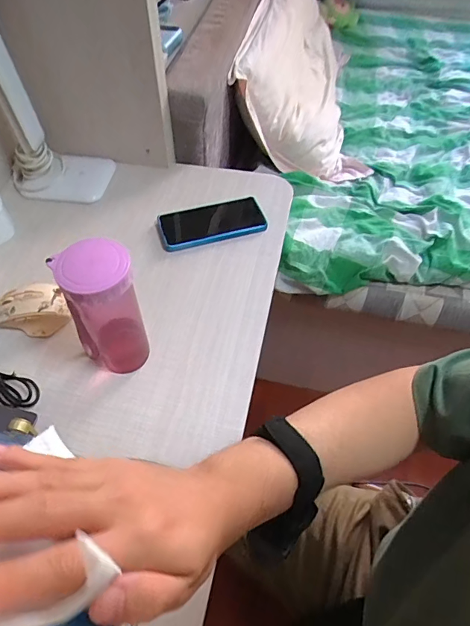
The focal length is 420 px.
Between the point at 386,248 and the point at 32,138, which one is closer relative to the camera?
the point at 32,138

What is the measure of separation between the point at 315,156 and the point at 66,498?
1.061 metres

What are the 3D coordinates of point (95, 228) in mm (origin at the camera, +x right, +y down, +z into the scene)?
(-222, -134, 652)

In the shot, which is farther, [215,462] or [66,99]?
[66,99]

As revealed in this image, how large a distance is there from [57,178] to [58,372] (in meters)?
0.386

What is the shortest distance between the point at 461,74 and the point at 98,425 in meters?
1.643

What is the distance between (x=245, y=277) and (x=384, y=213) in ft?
1.769

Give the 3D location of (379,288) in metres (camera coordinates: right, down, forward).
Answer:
(0.309, -0.052, 0.918)

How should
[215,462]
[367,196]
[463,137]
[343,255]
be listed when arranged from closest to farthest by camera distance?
[215,462]
[343,255]
[367,196]
[463,137]

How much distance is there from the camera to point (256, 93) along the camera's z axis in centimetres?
93.7

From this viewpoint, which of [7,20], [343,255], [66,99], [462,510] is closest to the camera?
[462,510]

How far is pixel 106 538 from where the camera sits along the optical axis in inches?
7.34

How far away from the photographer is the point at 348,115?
4.326 feet

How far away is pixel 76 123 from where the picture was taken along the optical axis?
0.729 meters

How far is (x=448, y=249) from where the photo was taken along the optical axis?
3.050 ft

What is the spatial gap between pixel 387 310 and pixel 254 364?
1.723 ft

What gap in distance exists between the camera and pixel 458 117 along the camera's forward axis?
1.315 metres

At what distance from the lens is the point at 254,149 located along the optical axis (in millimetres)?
1027

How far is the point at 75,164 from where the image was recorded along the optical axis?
736mm

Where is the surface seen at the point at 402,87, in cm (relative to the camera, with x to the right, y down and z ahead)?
(54.9, -74.3, 142.7)

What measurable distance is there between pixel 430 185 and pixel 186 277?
79.8 centimetres

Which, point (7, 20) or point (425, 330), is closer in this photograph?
point (7, 20)

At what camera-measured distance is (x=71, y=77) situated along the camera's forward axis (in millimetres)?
671
